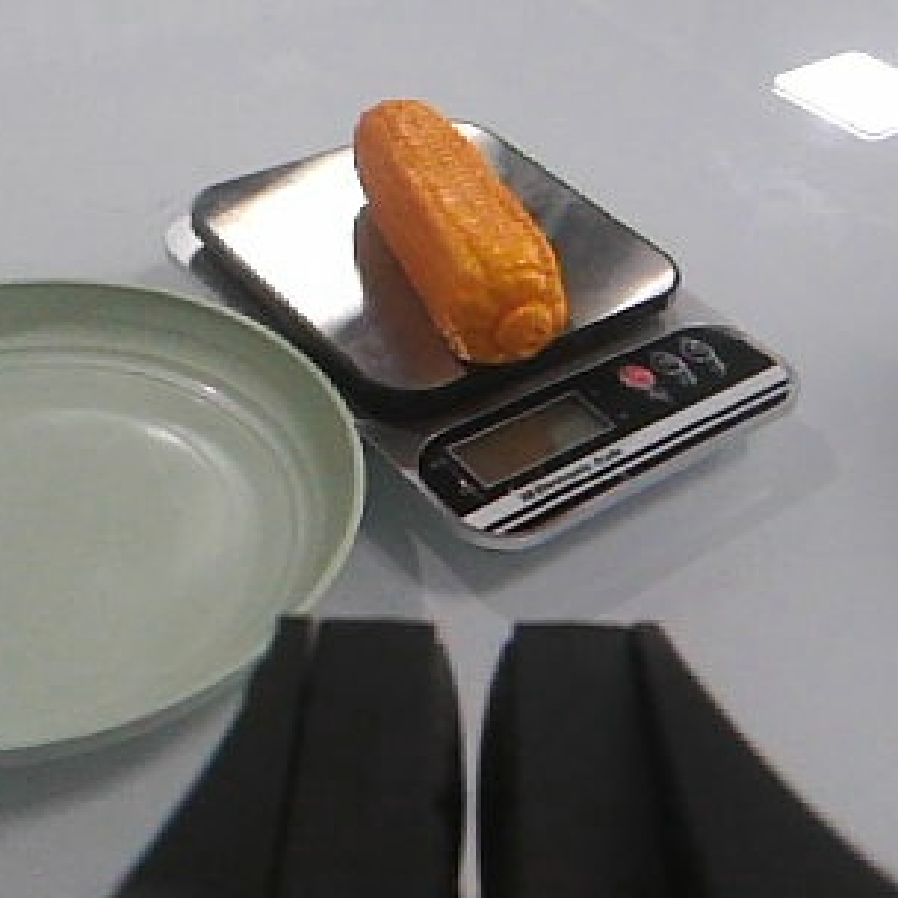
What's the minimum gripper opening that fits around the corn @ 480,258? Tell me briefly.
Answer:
4.3 cm, roughly.
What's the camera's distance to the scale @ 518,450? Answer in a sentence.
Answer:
It's 45.2 cm away.
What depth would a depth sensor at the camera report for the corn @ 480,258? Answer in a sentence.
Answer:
It's roughly 44.4 cm from the lens.
